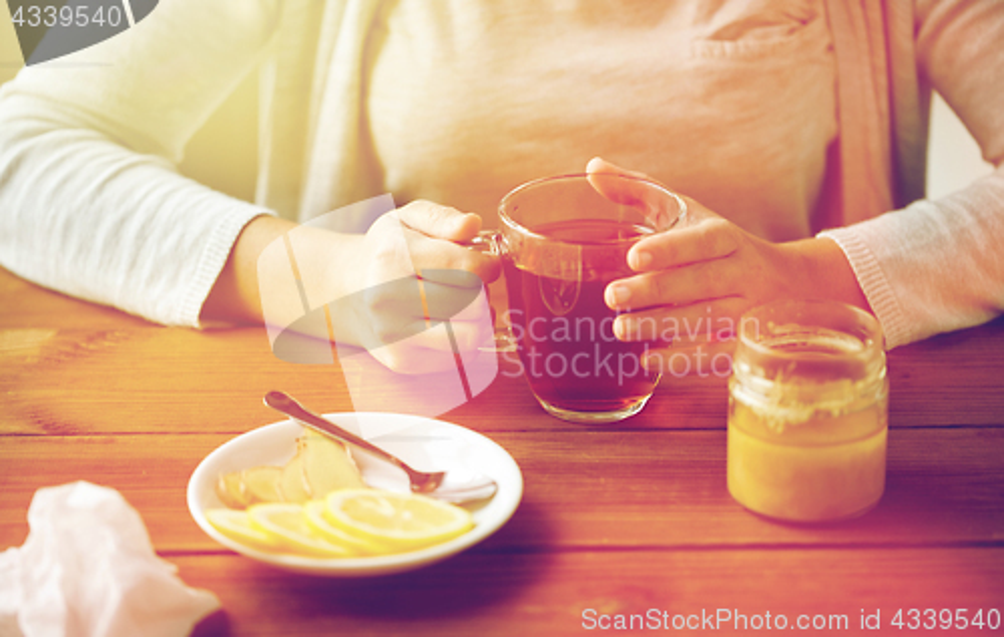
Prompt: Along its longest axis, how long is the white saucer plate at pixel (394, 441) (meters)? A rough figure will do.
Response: 0.16 meters or so.

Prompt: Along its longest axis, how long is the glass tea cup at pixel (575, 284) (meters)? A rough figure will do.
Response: 0.12 meters or so.

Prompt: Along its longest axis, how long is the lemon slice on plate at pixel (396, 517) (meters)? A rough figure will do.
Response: 0.06 meters or so.

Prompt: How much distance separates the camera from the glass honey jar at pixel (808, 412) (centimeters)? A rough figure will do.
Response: Around 49 centimeters.

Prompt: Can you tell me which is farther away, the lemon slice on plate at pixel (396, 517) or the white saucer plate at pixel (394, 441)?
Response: Looks like the white saucer plate.

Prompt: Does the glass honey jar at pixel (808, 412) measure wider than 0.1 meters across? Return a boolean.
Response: False

